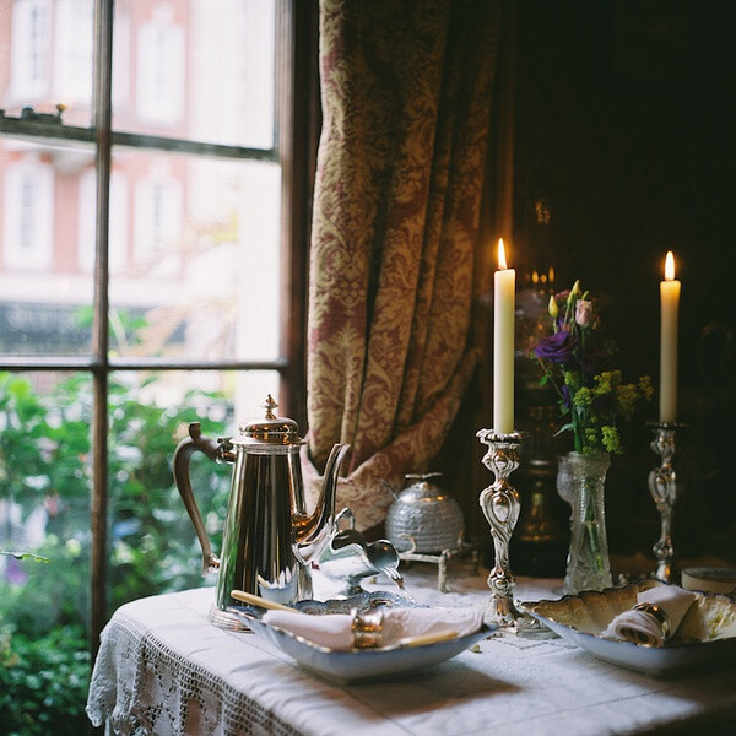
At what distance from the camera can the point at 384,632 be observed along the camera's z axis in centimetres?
95

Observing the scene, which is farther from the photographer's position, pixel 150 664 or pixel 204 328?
pixel 204 328

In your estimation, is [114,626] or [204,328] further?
[204,328]

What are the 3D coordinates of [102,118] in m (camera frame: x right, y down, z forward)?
(-0.45, -0.42, 1.51)

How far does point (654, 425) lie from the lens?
1.33 meters

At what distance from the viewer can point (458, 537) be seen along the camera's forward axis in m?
1.39

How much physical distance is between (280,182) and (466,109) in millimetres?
375

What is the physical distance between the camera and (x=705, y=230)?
71.6 inches

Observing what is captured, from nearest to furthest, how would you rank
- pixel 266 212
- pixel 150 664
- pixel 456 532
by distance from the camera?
1. pixel 150 664
2. pixel 456 532
3. pixel 266 212

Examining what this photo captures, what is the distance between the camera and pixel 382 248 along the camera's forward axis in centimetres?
160

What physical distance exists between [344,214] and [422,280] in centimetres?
19

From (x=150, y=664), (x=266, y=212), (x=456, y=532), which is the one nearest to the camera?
(x=150, y=664)

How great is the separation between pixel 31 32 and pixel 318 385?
2.43 ft

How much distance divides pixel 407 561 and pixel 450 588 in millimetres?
138

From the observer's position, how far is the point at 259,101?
1684mm

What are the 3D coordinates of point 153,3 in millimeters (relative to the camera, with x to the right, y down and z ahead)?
(-370, -631, 1550)

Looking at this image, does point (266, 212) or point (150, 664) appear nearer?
point (150, 664)

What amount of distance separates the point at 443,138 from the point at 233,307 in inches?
19.4

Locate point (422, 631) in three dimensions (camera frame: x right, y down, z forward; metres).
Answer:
(0.06, 0.28, 0.96)

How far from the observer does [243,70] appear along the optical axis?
1.66m

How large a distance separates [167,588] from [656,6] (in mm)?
1435

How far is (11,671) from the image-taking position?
1455 millimetres

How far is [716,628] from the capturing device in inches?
41.3
